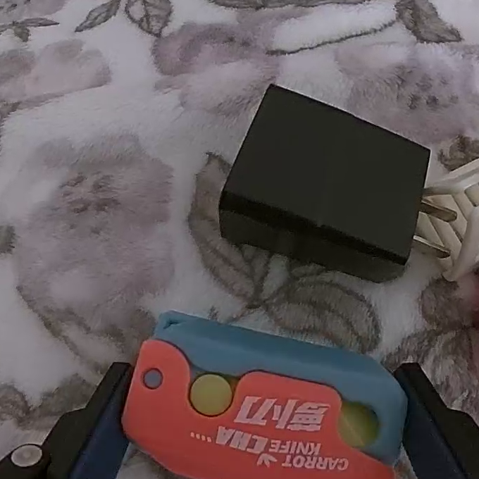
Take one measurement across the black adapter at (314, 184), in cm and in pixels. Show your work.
Actual size ~ 5.1 cm
Edges: (235, 158), (417, 219)
Apparent size = sqrt((417 - 235)**2 + (219 - 158)**2) = 192 px
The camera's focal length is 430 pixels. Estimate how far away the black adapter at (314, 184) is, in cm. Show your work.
Distance from the camera = focal length * actual size / apparent size = 430 * 5.1 / 192 = 11.4 cm
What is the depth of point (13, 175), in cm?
14.1
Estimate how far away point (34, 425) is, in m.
0.117
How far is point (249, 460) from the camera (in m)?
0.093
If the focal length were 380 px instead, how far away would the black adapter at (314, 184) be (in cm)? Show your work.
Distance from the camera = focal length * actual size / apparent size = 380 * 5.1 / 192 = 10.1 cm
